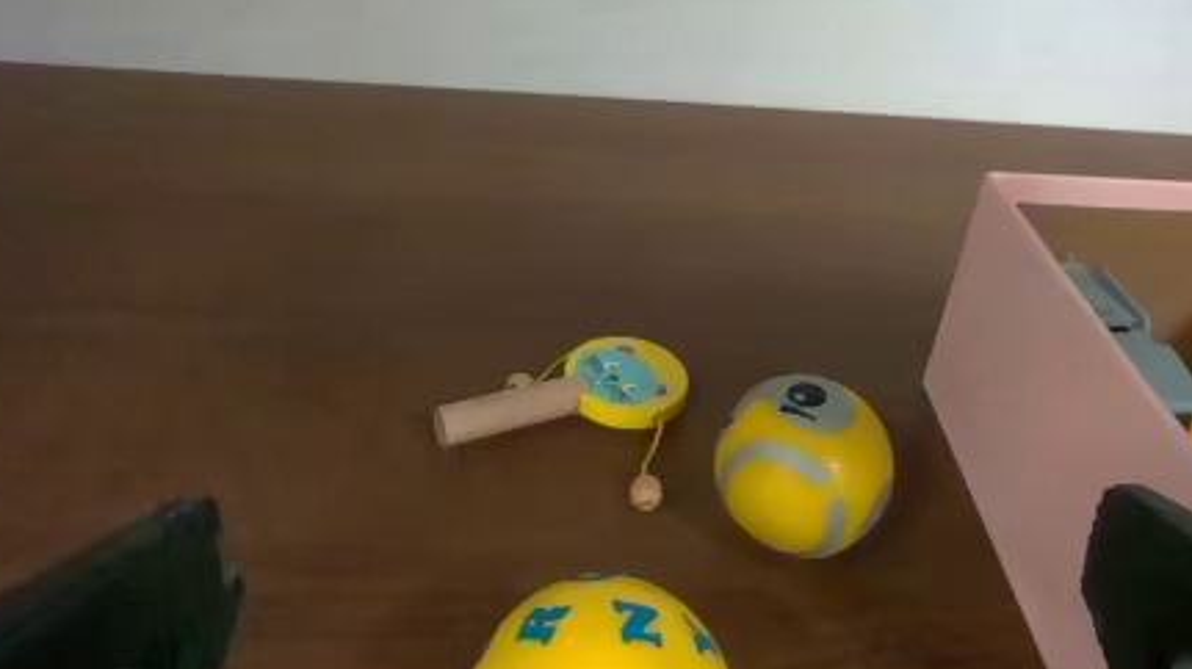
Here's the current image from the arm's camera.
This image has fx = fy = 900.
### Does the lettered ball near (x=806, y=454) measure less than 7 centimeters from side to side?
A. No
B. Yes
B

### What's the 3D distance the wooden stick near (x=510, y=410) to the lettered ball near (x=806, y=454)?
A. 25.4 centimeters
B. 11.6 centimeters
B

